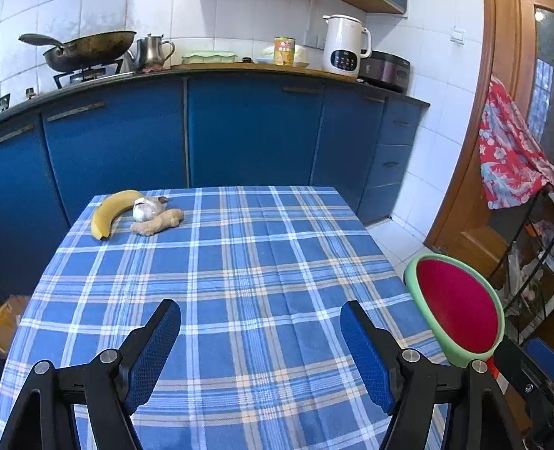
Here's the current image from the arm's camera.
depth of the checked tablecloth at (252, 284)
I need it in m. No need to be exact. 0.33 meters
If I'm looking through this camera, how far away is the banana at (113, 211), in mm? 395 millimeters
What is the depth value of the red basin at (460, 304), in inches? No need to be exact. 18 inches
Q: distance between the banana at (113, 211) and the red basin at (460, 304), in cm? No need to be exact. 74 centimeters
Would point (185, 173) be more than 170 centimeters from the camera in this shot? nope
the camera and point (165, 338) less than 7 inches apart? yep
